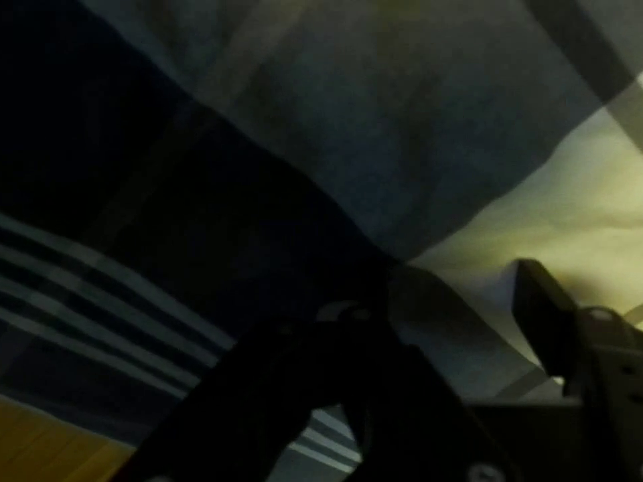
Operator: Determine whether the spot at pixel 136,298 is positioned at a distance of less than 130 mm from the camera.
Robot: no
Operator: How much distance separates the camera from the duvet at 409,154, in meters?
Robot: 0.143 m
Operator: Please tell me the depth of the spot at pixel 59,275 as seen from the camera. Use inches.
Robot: 6.3 in
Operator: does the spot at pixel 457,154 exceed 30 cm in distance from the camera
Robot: no
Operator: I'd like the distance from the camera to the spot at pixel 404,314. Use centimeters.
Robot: 17.4 cm
